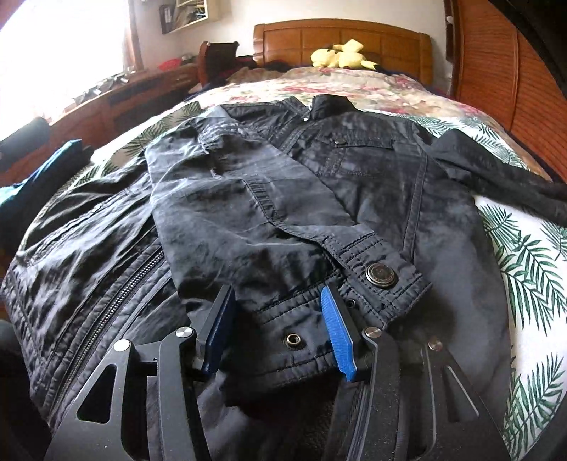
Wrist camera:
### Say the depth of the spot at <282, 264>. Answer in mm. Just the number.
125

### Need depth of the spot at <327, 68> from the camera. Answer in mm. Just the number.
1125

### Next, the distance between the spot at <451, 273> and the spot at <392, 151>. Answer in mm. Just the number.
195

